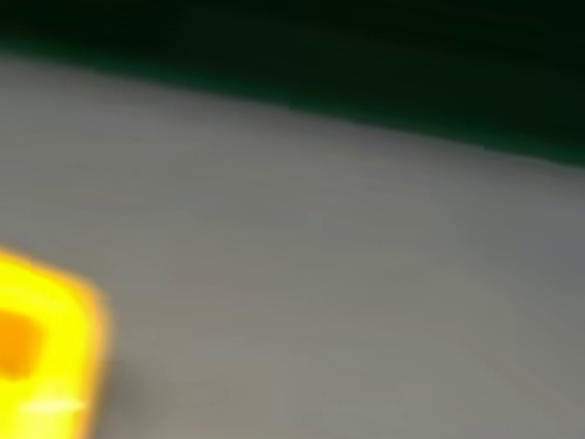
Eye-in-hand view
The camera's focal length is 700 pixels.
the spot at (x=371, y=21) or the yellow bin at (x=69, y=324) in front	yellow bin at (x=69, y=324)
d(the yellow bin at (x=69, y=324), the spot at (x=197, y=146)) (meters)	0.109
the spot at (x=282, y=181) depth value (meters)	0.257
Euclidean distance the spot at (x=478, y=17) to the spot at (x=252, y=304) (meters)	0.164
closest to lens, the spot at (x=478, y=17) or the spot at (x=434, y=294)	spot at (x=434, y=294)
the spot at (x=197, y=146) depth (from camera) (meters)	0.255
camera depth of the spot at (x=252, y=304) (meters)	0.233
